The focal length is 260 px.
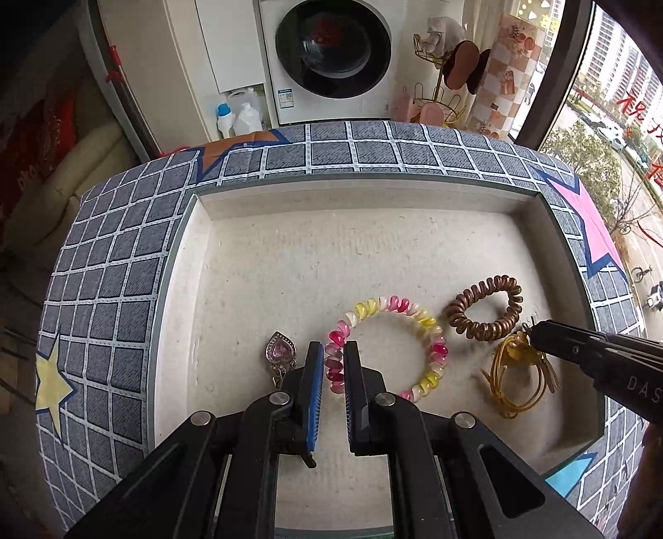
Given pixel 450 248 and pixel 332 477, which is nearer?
pixel 332 477

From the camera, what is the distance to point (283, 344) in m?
0.14

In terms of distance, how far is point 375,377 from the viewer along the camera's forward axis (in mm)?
93

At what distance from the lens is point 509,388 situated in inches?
4.99

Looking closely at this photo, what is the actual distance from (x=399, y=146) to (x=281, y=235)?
15.3 cm

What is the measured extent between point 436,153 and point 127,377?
34.2cm

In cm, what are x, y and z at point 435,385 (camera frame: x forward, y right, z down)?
(12.7, 5.7, 5.7)

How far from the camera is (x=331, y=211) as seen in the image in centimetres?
18.7

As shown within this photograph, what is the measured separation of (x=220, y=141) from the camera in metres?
0.24

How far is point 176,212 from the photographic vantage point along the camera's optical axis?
19.9cm

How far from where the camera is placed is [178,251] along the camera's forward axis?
0.480ft

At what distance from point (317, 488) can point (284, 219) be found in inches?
7.15

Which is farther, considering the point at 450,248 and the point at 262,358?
the point at 450,248

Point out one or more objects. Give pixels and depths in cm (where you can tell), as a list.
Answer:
- bead bracelet (388, 344)
- tray (178, 290): 14.4 cm

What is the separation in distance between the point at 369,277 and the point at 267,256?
7.1 centimetres

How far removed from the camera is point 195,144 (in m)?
0.83

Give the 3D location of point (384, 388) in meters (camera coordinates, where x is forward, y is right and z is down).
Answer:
(0.087, 0.018, 0.038)
